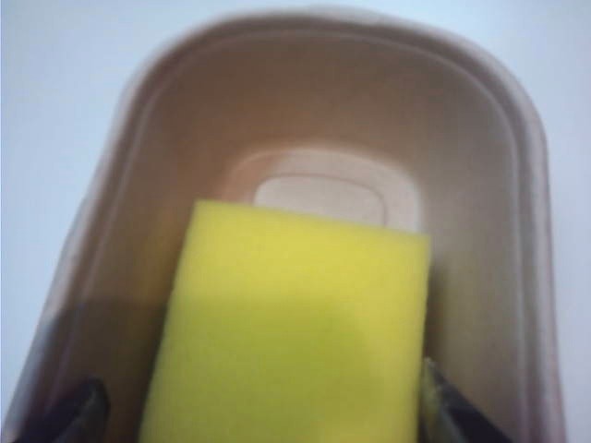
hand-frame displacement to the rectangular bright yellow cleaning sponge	0.3 inches to the right; 0.1 inches up; 0.5 inches forward
